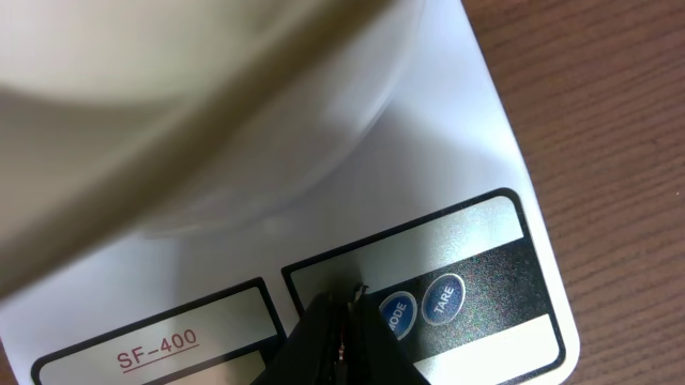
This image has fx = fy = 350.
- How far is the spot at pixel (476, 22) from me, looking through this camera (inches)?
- 4.6 in.
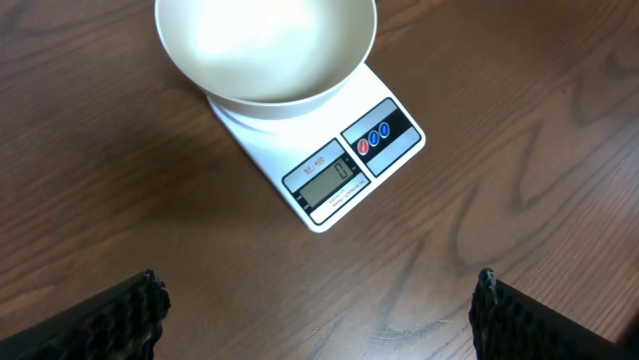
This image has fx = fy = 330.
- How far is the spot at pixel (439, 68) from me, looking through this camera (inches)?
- 14.6 in.
